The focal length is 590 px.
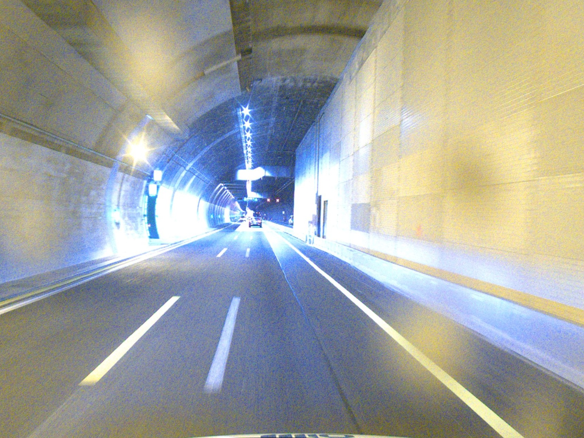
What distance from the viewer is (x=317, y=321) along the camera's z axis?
8.78 m

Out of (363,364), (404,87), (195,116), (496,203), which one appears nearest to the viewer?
(363,364)

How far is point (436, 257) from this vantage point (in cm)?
1290

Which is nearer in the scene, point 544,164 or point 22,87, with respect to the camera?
point 544,164

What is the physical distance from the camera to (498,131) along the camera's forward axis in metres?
9.79

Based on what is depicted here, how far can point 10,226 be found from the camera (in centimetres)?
1298

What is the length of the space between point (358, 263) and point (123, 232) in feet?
34.2

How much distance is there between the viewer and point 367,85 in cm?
2207

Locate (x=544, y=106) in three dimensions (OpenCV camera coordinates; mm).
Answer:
(3480, -1479, 8225)

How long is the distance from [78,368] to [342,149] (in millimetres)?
22922

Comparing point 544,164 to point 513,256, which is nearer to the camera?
point 544,164

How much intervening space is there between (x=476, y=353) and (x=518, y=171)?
325 centimetres

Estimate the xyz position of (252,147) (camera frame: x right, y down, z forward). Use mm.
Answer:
(-3677, -6327, 54332)

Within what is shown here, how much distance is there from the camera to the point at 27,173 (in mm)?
13790

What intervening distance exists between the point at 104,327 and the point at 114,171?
46.8ft

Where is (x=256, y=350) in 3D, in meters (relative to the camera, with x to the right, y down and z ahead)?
(-0.41, 1.45, 6.80)

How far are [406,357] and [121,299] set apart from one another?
6.02m

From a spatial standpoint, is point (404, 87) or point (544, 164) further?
point (404, 87)

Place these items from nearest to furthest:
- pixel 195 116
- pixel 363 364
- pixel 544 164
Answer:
pixel 363 364, pixel 544 164, pixel 195 116

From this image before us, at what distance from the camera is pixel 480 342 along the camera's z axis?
24.6ft

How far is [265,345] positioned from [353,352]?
1.07 meters

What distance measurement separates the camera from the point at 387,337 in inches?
304

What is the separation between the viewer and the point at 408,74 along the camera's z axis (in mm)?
15911
